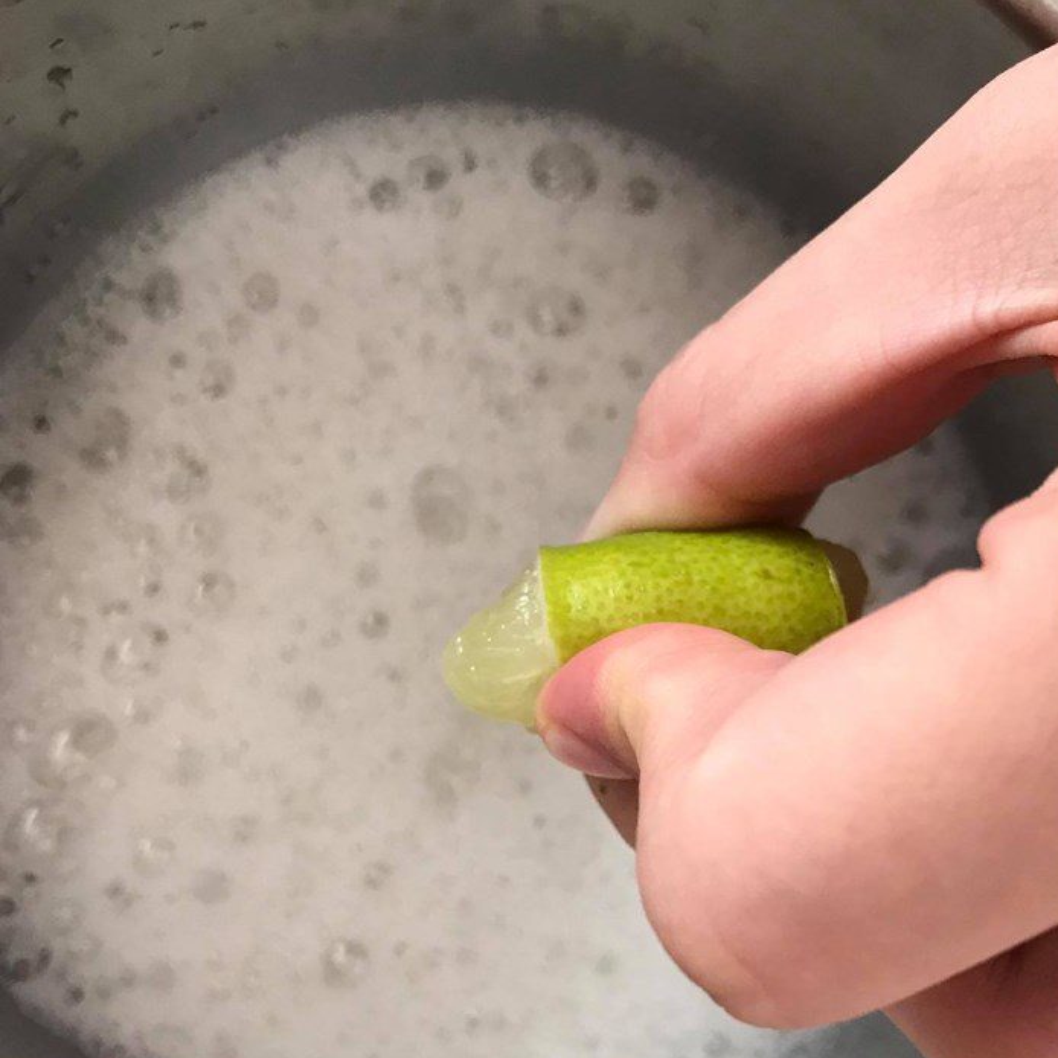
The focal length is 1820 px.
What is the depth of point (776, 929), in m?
0.159
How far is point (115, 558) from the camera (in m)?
0.266
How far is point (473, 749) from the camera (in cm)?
26.9
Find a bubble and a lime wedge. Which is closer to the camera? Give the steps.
Bubble: pixel (72, 749), depth ≈ 26.3 cm
Lime wedge: pixel (648, 592), depth ≈ 20.6 cm
Compare the depths: 20.6 < 26.3
Answer: lime wedge
